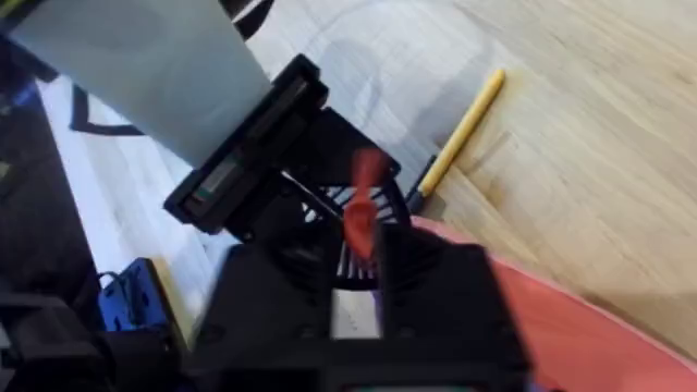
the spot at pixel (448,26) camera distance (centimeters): 34.0
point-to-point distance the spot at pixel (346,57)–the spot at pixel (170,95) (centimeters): 24.8
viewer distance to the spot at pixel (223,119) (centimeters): 17.8
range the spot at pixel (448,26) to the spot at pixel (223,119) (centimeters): 23.9
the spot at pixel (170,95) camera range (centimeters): 15.1
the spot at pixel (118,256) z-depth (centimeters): 43.0
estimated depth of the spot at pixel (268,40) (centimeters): 41.8
